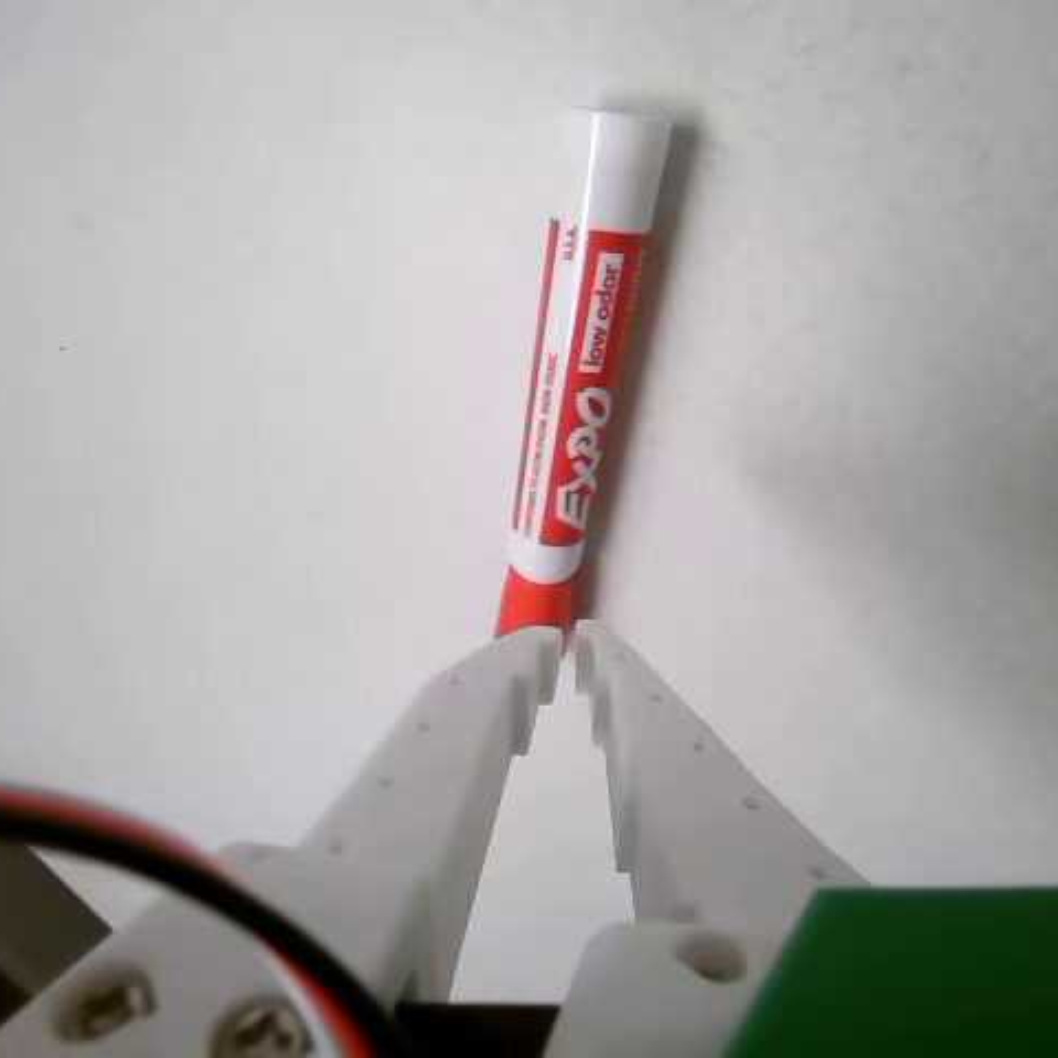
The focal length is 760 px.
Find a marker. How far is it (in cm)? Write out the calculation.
Position in the image: (585, 375)
Endpoints: (532, 368), (614, 385)
Size in pixels = √((614 - 532)² + (385 - 368)²) = 84 px
Actual size ≈ 1.5 cm
Distance from the camera = focal length × actual size / size in pixels = 760 × 1.5 / 84 = 13.6 cm
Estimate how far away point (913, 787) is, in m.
0.167
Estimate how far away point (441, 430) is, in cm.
16.7
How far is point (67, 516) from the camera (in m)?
0.224
